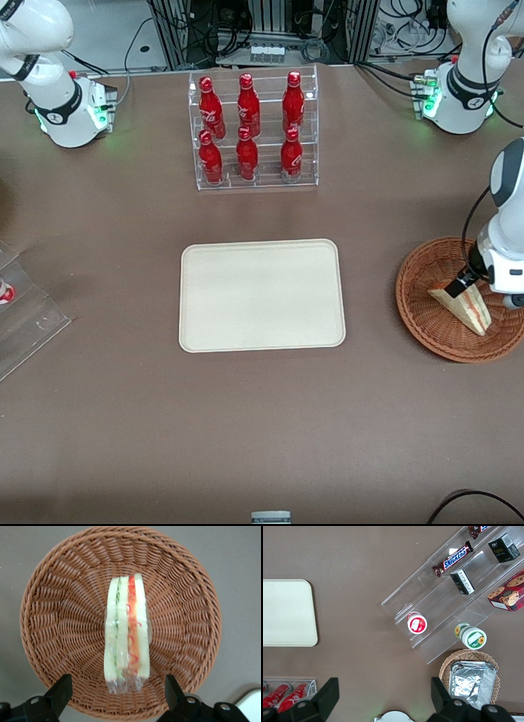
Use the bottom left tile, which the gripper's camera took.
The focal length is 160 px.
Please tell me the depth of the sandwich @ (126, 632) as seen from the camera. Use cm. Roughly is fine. 18 centimetres
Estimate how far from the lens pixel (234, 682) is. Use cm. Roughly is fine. 30 centimetres
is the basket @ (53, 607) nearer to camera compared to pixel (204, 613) nope
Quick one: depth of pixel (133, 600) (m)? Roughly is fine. 0.20 metres
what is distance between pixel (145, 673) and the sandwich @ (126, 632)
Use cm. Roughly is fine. 5 centimetres
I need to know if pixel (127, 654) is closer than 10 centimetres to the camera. nope
